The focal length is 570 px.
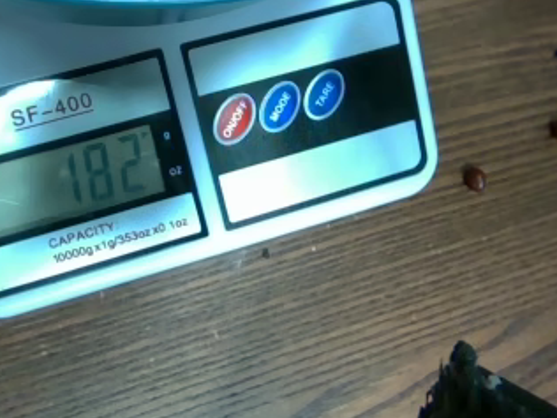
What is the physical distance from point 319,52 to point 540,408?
0.117 metres

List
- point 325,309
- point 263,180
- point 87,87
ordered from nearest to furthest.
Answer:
1. point 87,87
2. point 263,180
3. point 325,309

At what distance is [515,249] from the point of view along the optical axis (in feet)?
0.719

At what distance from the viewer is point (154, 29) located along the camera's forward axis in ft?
0.510

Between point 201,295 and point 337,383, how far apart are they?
0.055 meters

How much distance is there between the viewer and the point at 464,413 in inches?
3.81

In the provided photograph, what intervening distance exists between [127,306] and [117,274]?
1.9cm

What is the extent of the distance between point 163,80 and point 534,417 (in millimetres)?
118

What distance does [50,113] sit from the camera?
14.9 centimetres

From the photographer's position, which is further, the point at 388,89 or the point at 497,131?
the point at 497,131

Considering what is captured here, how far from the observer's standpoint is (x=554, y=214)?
22.4 centimetres

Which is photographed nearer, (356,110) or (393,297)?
(356,110)

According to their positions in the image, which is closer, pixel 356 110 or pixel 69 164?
pixel 69 164

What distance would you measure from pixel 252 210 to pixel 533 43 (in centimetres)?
12.3

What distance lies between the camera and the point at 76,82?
150 millimetres

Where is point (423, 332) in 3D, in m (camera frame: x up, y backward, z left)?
(-0.042, -0.209, -0.048)

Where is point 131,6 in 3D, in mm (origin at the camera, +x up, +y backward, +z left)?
(28, -76, 20)

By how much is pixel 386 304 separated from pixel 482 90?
0.081 m

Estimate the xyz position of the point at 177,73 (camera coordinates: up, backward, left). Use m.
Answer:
(0.039, -0.159, 0.029)

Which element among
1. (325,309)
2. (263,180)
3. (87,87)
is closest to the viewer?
(87,87)

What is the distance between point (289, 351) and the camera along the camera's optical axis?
0.636 feet

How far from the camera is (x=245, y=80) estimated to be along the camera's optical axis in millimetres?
166

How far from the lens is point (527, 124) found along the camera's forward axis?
0.219m
